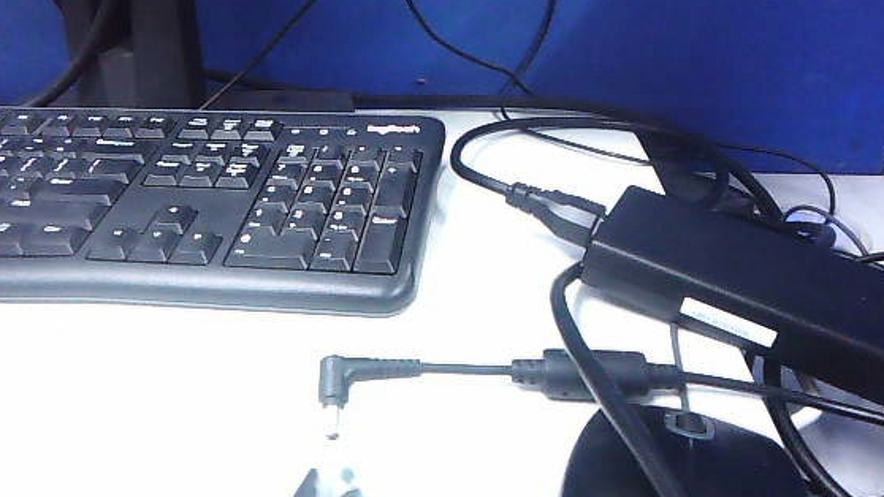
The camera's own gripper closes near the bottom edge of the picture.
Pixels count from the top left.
If we only count the gripper's forward direction, how far is the keyboard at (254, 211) from the fingertips?
Answer:
around 22.4 centimeters
Which side of the fingers is the keyboard on, and how far over?
Answer:
left by 6.3 centimeters
